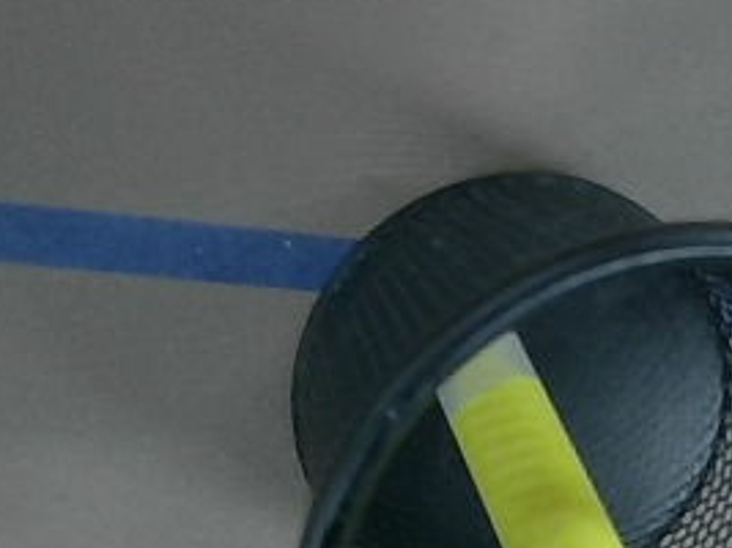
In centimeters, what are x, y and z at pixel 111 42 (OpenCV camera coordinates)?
(-4.0, -3.7, 21.6)

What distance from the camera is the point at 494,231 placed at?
19.9 centimetres

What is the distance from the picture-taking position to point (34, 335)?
0.223 meters

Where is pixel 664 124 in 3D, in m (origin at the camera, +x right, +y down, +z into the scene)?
(0.054, -0.027, 0.226)

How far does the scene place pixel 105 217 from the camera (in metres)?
0.220

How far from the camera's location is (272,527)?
0.761 ft

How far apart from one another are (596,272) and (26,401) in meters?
0.121

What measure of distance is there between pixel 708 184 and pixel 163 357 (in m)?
0.102

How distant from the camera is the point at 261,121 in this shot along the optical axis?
0.722 feet

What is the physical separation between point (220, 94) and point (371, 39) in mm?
27

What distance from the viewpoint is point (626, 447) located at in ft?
0.762

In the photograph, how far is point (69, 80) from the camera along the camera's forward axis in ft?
0.710

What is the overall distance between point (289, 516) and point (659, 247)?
0.377 ft

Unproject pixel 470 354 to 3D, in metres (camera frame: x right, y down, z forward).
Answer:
(0.011, 0.009, 0.137)

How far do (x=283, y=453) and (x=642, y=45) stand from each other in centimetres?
9.7

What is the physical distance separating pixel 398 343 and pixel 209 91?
0.059m

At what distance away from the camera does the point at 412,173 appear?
8.81 inches

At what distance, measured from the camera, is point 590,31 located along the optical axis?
0.222 m
